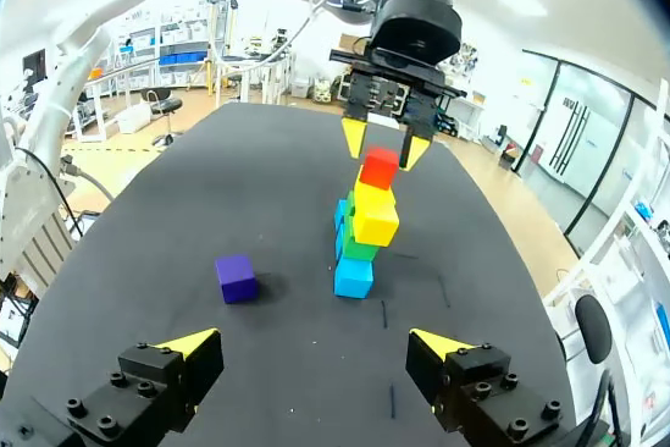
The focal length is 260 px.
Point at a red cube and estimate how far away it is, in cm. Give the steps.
Position in the image: (380, 169)
Endpoints: (363, 162), (396, 172)
Apparent span = √((396 - 363)² + (172 - 162)²) = 34 px
Real span ≈ 3.1 cm
Depth = focal length · real span / apparent span = 260 · 3.1 / 34 = 23.7 cm
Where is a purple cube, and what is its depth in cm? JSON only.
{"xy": [233, 269], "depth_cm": 21.4}
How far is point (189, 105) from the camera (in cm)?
278.9
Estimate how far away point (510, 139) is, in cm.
373.7
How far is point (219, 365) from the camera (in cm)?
9.6
